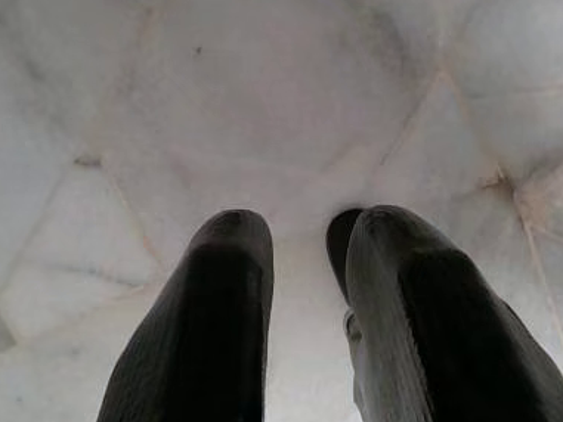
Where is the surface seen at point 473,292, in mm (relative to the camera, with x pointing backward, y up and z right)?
(-72, -10, 22)

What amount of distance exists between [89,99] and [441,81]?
40.9 cm

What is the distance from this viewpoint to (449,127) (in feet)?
2.183

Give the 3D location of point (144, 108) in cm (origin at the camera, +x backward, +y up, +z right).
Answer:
(-70.2, 12.1, -16.2)

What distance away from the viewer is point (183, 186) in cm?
69.8

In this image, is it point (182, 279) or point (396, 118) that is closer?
point (182, 279)

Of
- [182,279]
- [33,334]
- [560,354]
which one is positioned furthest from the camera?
[33,334]

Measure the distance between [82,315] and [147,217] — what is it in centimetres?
14.1

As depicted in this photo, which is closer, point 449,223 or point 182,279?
point 182,279

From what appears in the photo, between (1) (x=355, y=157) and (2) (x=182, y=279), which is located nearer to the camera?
(2) (x=182, y=279)

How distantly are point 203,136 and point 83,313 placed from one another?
254 mm

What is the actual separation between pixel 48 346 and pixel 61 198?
17.8 cm

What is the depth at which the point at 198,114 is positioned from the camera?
2.281 feet

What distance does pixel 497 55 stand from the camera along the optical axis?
2.169ft

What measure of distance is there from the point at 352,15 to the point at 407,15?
0.200 feet

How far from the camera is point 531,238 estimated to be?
0.657m

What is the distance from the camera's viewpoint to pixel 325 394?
0.680 metres

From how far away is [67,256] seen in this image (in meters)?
0.716

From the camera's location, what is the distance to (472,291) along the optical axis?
7.2cm

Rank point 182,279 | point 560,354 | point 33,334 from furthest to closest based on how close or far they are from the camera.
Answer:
1. point 33,334
2. point 560,354
3. point 182,279

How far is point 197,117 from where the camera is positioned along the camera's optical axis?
69.6 cm

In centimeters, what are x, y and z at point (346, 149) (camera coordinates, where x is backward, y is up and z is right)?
(-67.7, 6.9, 7.3)

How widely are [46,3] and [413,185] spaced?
0.491 meters
